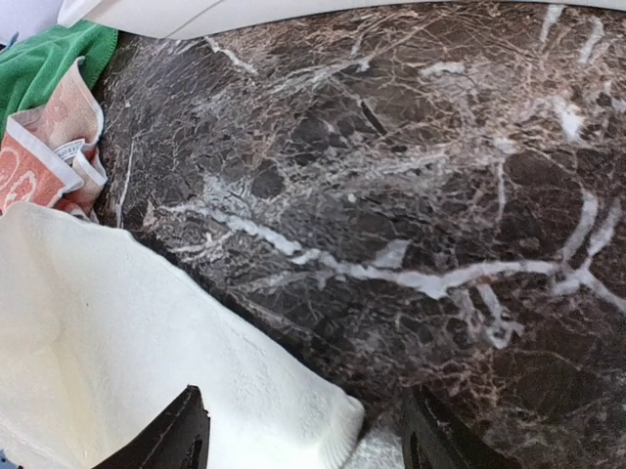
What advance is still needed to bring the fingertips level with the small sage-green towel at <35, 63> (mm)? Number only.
228

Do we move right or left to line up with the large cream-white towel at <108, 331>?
left

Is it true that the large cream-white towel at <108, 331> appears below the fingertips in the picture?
no

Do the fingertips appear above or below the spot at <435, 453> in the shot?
above

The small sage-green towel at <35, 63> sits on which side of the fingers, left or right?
left

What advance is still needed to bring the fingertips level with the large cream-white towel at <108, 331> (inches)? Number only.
2.7

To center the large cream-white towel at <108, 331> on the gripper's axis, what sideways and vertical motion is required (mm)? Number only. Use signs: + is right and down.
(-119, 40)

